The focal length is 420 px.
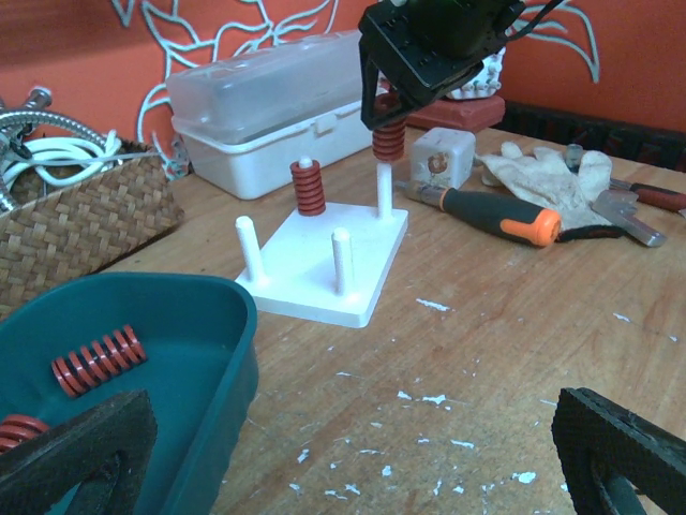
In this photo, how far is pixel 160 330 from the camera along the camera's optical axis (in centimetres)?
30.8

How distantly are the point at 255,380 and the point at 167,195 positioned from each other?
0.246 m

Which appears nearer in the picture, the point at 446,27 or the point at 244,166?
the point at 446,27

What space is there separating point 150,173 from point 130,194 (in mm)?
28

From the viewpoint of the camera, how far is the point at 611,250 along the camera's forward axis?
0.378 meters

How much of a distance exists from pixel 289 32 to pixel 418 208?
15.49 inches

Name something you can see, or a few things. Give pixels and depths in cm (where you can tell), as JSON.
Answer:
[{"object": "orange-handled screwdriver", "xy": [498, 215], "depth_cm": 39.4}, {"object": "teal tray", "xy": [230, 355]}, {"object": "white peg board", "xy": [370, 283], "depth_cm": 34.3}, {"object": "glove", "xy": [547, 177], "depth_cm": 46.7}]

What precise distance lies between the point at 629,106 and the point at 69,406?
0.725m

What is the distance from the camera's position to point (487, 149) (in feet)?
1.903

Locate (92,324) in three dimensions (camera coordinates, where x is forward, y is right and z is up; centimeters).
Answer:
(29.8, -18.6, -4.4)

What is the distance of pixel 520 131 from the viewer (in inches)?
26.33

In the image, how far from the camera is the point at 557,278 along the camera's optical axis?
35.3cm

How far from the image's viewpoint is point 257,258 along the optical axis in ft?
1.112

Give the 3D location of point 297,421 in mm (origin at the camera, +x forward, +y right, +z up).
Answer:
(262, -33, -99)

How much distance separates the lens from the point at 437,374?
283 mm

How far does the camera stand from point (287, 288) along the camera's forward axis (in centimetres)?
34.7

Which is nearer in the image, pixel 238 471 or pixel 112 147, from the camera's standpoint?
pixel 238 471

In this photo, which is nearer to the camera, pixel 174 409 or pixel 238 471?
pixel 238 471
